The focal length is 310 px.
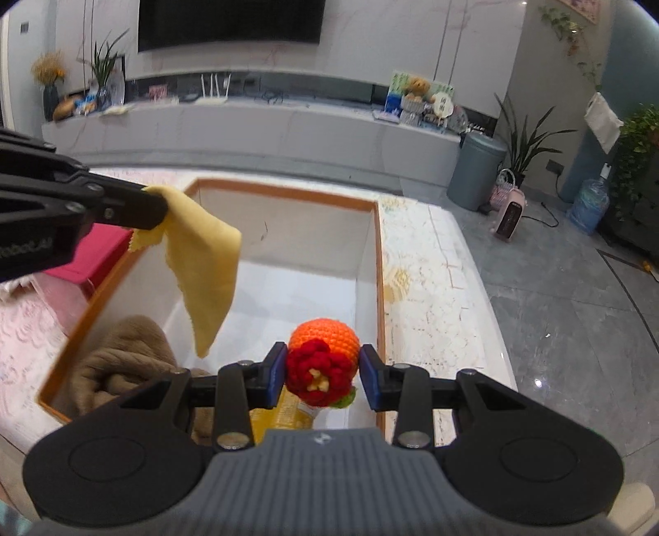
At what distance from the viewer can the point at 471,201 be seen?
4.879 ft

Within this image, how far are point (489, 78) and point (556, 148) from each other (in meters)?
0.734

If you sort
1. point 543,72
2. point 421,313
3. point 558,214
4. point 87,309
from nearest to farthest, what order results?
point 87,309, point 421,313, point 543,72, point 558,214

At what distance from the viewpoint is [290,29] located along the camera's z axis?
48.93 inches

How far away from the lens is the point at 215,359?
27.9 centimetres

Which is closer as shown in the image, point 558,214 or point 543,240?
point 543,240

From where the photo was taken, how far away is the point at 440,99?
1.473m

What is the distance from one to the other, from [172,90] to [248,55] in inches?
23.41

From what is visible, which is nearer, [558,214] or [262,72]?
[262,72]

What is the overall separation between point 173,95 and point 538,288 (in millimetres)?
2364

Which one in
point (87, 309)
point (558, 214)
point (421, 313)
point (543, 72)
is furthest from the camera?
point (558, 214)

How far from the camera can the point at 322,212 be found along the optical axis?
33.2 centimetres

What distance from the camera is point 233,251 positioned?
15.3cm

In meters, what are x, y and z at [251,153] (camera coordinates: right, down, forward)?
(-0.433, -0.728, 1.638)

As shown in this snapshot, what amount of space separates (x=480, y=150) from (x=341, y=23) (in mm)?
1035

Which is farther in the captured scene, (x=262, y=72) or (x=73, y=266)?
(x=262, y=72)

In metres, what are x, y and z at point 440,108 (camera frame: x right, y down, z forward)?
(0.655, -0.985, 1.489)

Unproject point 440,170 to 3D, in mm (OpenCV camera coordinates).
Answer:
(655, -625, 1607)

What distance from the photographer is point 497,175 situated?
138.4 cm

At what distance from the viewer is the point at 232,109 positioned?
1.456 metres

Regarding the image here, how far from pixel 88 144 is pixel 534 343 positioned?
2.795 metres

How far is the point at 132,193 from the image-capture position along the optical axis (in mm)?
111

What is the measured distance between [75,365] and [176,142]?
6.068 feet
